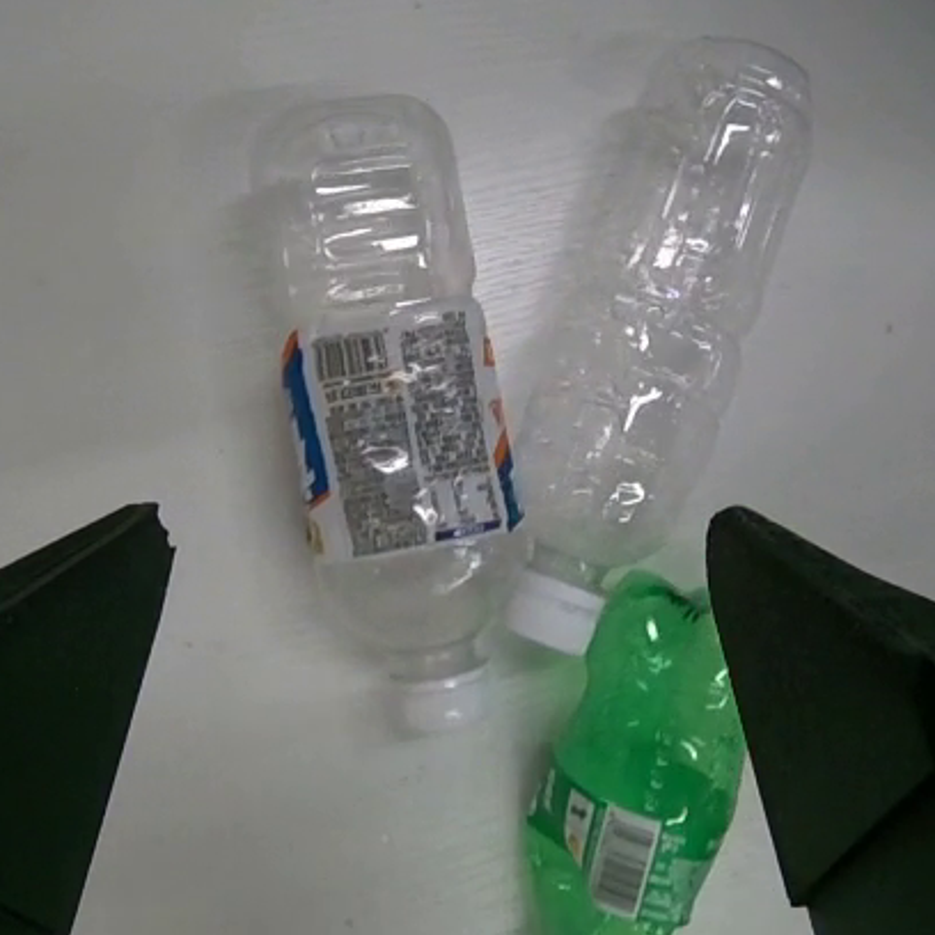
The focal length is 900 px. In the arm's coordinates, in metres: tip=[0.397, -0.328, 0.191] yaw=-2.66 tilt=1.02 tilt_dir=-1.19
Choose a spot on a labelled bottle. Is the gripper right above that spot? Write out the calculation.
Labelled bottle: pixel (395, 436)
Where the gripper would land: (389, 528)
Offset right in the image ≈ 0.001 m
Offset up in the image ≈ 0.026 m
Image right, in the arm's axes = (cos(yaw), sin(yaw)) = (cos(-2.66), sin(-2.66)) = (-0.886, -0.463)
Image up, in the arm's axes = (-sin(yaw), cos(yaw)) = (0.463, -0.886)
Move = offset right * image right + offset up * image up = 0.001 * (-0.886, -0.463) + 0.026 * (0.463, -0.886) = (0.011, -0.023) m
Target = tip + move = (0.397, -0.328) + (0.011, -0.023) = (0.408, -0.351) m
Distance to move = sqrt(0.011^2 + (-0.023)^2) = 0.025 m
Lined up (within 0.02 m)? 0.025 >= 0.02, so no
